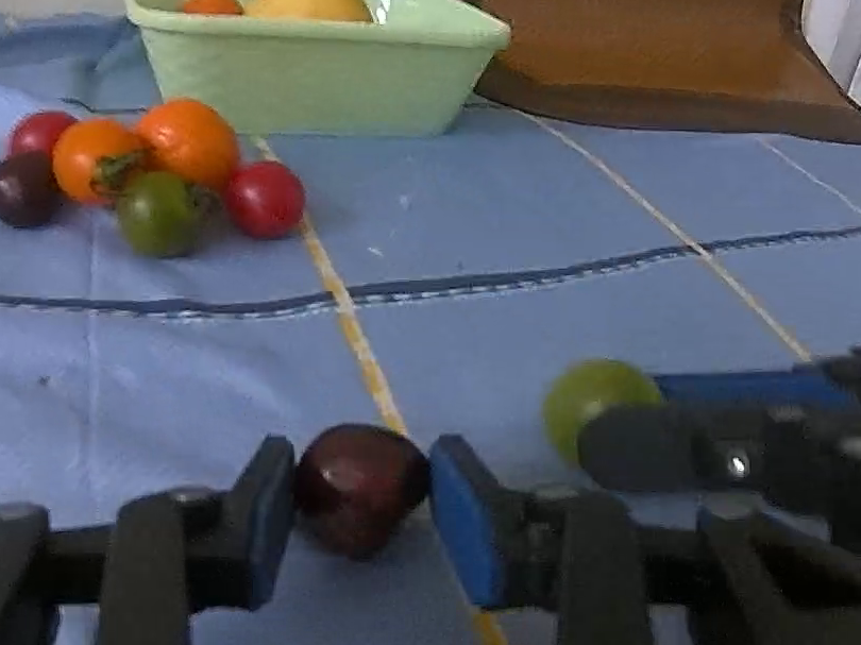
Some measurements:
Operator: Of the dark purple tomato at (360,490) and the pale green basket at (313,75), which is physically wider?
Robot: pale green basket
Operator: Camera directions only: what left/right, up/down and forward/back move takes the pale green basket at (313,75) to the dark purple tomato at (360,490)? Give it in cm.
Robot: right by 2.3, down by 12.2 and back by 18.0
